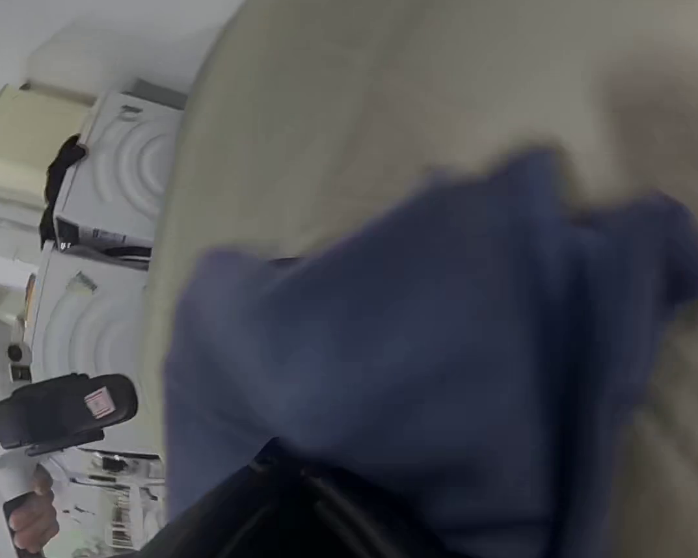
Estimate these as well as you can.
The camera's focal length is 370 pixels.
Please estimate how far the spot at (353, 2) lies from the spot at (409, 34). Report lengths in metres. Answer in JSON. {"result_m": 0.094}
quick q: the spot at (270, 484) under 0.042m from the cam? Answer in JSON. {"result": false}
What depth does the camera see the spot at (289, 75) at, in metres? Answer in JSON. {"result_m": 0.274}
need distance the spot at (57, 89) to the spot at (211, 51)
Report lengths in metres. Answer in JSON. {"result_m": 0.805}
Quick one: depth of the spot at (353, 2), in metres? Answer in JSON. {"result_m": 0.207}
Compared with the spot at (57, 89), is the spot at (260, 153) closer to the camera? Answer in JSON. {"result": true}
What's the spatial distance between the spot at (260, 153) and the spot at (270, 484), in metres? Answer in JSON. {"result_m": 0.266}
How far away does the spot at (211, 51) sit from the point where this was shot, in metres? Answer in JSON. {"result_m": 0.999}
